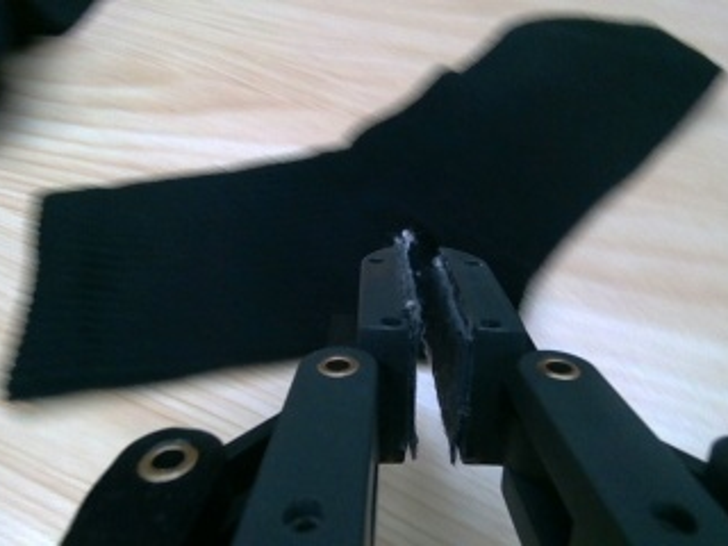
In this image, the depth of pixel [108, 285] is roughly 14.1 centimetres.
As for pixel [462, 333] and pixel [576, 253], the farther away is pixel [576, 253].
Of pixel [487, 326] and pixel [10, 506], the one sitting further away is pixel [10, 506].
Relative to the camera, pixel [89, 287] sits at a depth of 14.0 centimetres.
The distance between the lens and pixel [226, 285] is 14.3 centimetres.
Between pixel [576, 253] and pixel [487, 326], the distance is 9.3 centimetres.
